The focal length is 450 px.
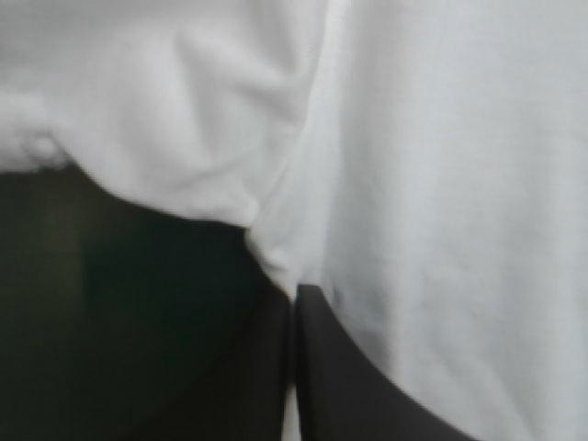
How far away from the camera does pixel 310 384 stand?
0.08 metres

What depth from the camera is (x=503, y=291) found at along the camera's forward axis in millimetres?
127

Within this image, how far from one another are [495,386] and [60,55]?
141 mm

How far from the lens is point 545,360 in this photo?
12.9 cm

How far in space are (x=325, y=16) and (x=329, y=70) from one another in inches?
0.51

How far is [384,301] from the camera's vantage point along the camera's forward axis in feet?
0.40

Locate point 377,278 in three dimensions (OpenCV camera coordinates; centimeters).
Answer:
(2.3, 2.2, 12.2)

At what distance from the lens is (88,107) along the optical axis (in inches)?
4.09

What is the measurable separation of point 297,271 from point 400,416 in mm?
59

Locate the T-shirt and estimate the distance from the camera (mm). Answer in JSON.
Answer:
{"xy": [441, 139], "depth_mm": 121}

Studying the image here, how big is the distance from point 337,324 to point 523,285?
0.209ft

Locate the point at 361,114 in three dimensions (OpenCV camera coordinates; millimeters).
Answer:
(18, -22, 117)

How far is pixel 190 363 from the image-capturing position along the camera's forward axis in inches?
4.93

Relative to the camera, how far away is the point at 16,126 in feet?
0.33

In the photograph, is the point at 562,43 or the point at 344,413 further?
the point at 562,43

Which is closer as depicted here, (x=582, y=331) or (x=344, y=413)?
(x=344, y=413)

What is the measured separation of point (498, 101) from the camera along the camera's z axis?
123mm

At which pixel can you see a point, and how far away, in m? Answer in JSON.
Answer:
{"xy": [294, 298], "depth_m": 0.108}
